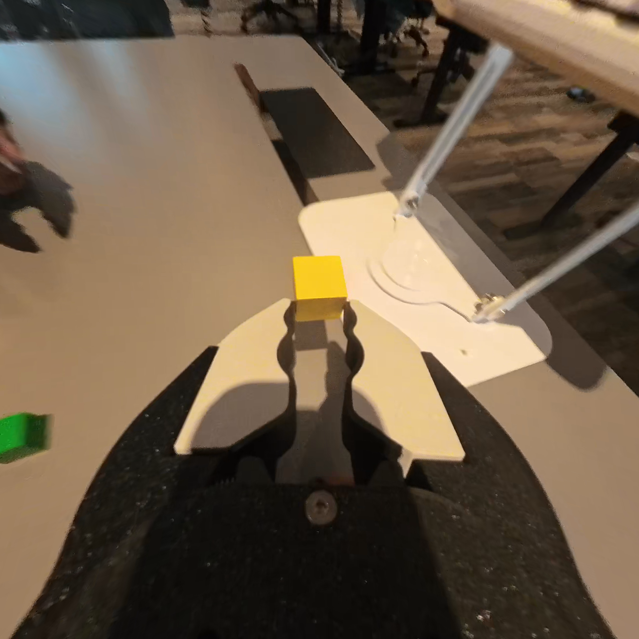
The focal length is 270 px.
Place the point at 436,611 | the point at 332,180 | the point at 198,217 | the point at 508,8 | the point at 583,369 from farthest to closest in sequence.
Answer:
the point at 332,180
the point at 198,217
the point at 583,369
the point at 508,8
the point at 436,611

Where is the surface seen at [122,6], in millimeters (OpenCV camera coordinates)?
(-909, -1444, 1238)

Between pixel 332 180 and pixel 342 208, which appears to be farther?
pixel 332 180

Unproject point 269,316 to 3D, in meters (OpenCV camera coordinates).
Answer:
(-0.020, -0.001, 0.108)

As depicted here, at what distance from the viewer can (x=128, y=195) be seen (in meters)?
0.29

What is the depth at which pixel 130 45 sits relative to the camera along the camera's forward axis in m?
0.51

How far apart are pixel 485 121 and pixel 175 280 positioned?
9.715 feet

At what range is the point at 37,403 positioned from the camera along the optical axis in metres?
0.18

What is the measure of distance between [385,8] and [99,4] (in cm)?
233.1

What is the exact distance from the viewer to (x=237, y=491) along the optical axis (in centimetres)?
5.0

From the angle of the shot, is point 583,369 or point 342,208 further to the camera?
point 342,208

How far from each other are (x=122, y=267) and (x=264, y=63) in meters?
0.52

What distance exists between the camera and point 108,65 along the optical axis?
1.503 feet

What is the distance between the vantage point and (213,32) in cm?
288.3

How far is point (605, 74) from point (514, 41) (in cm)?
6.1

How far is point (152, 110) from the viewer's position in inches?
15.26

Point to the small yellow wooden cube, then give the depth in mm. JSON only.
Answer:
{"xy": [319, 282], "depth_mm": 130}

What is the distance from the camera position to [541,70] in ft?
9.84
